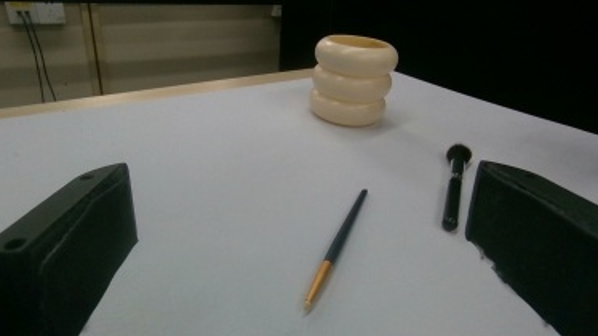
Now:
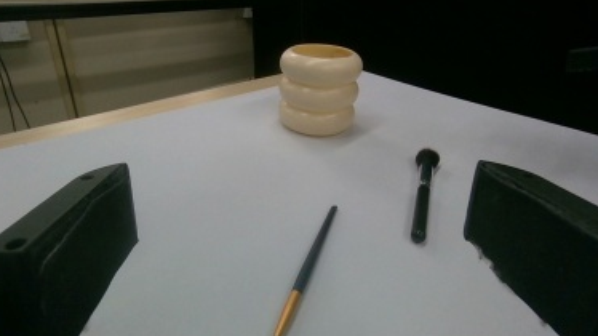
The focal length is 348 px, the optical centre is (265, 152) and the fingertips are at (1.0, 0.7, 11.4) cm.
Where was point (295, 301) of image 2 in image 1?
[326, 270]
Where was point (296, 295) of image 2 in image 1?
[328, 264]
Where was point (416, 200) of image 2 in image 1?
[447, 191]
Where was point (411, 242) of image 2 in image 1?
[442, 229]
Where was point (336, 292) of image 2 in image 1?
[366, 268]
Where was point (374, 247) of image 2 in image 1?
[405, 231]
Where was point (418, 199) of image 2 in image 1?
[449, 190]
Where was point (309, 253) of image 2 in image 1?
[339, 230]
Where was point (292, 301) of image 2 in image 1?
[324, 269]
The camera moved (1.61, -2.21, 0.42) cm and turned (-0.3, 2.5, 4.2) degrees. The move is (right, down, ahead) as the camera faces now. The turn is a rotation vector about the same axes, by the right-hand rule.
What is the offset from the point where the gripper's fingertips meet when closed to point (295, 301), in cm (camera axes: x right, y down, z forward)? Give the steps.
In image 1: (326, 270)
Lens distortion: small
With the camera's turn undone = (326, 270) rotated by (0.3, -2.5, -4.2) degrees = (319, 263)
Parallax in y = 263 - 301 = -38 px
Pixels from centre = 263 - 152 = 111 px
Depth = (focal length * move down - pixels from centre * move ahead) / parallax = (348 * (-2.21) - 111 * 0.42) / (-38) = (-769.08 - 46.62) / (-38) = -815.7 / (-38) = 21.5 cm
Right of the camera = (x - centre x) * depth / focal length = (295 - 265) * 21.5 / 348 = 1.9 cm
Down from the camera = (y - centre y) * depth / focal length = (301 - 152) * 21.5 / 348 = 9.2 cm
From the fingertips = (right, down, depth) - fingertips = (1.9, 9.2, 21.5) - (1.0, 0.7, 11.4) = (0.9, 8.5, 10.1) cm
Between the fingers? no
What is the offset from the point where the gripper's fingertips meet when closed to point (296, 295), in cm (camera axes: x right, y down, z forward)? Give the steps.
In image 1: (328, 264)
Lens distortion: small
With the camera's turn undone = (328, 264) rotated by (0.3, -2.5, -4.2) degrees = (320, 257)
Parallax in y = 257 - 295 = -38 px
Pixels from centre = 257 - 152 = 105 px
Depth = (focal length * move down - pixels from centre * move ahead) / parallax = (348 * (-2.21) - 105 * 0.42) / (-38) = (-769.08 - 44.1) / (-38) = -813.18 / (-38) = 21.4 cm
Right of the camera = (x - centre x) * depth / focal length = (296 - 265) * 21.4 / 348 = 1.9 cm
Down from the camera = (y - centre y) * depth / focal length = (295 - 152) * 21.4 / 348 = 8.8 cm
From the fingertips = (right, down, depth) - fingertips = (1.9, 8.8, 21.4) - (1.0, 0.7, 11.4) = (0.9, 8.1, 10.0) cm
Between the fingers? no
